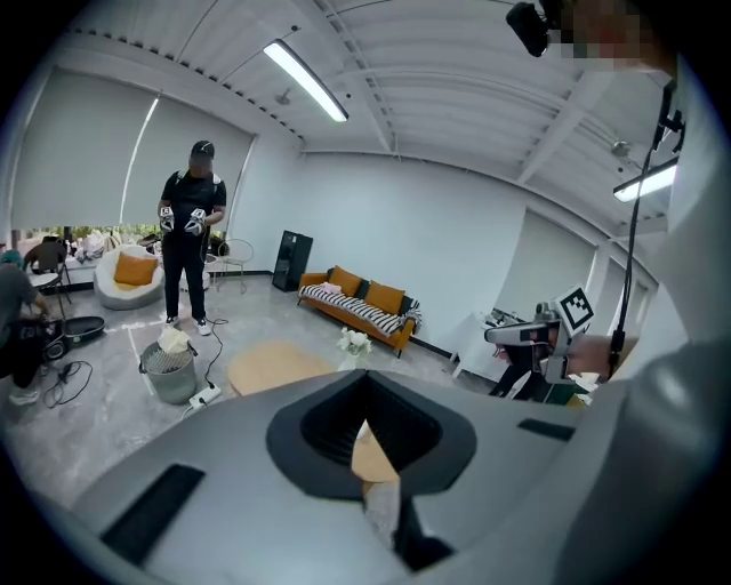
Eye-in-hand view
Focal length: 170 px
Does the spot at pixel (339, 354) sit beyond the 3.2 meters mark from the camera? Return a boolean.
false

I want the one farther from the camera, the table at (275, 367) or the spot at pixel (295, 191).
Between the table at (275, 367) and the spot at pixel (295, 191), the more distant from the lens is the spot at pixel (295, 191).

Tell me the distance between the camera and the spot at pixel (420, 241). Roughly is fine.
The scene depth at the spot at pixel (420, 241) is 2.4 meters.

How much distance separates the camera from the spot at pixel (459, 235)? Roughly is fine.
Looking through the camera, the spot at pixel (459, 235) is about 2.2 meters away.

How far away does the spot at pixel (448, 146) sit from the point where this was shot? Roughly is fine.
The spot at pixel (448, 146) lies at roughly 1.9 meters from the camera.

